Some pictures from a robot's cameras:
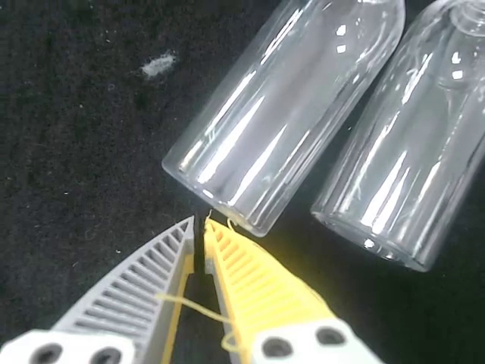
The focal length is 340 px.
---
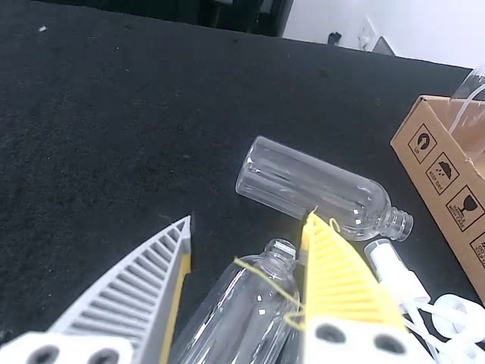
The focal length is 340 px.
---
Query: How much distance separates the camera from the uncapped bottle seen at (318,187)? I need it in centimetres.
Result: Around 22.7cm
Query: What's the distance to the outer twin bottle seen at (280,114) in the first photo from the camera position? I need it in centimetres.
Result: Around 12.7cm
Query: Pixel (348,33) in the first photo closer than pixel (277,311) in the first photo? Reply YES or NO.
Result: NO
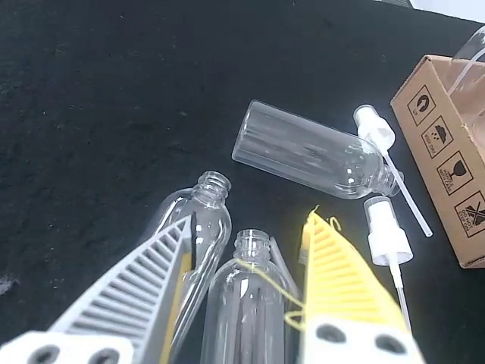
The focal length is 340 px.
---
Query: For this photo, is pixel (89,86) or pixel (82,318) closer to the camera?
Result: Pixel (82,318)
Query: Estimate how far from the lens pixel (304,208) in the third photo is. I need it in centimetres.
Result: Around 23.6cm
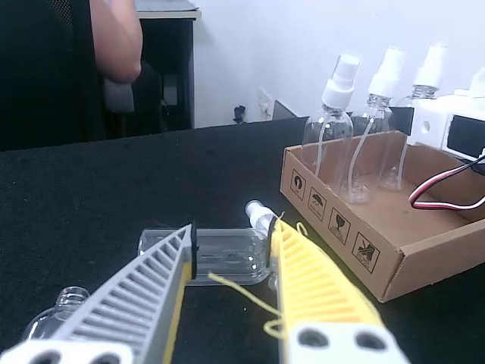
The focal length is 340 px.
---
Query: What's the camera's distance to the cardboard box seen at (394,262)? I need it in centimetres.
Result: Around 23.4cm
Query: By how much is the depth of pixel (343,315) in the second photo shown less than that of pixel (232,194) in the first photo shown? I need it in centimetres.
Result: 3.6cm
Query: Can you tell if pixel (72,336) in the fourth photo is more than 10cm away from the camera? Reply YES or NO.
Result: NO
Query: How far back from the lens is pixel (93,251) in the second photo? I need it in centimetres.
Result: Around 20.5cm
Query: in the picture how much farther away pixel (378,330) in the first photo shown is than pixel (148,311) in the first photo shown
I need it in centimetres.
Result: Around 4.8cm
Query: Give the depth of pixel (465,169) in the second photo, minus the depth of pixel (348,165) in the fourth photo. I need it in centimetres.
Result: -8.6cm
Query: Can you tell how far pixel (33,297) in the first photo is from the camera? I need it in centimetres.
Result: Around 13.3cm
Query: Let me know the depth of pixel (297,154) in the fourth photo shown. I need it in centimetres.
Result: Around 33.2cm
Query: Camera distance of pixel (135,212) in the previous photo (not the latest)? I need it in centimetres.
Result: Around 21.4cm
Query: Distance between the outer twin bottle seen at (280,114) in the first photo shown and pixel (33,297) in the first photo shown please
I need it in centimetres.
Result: Around 11.7cm
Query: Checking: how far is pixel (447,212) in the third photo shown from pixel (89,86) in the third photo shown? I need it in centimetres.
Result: Around 28.2cm
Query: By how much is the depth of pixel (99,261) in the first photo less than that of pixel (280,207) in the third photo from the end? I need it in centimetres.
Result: 10.4cm
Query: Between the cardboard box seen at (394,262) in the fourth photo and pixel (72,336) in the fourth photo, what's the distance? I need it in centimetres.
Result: Around 21.6cm
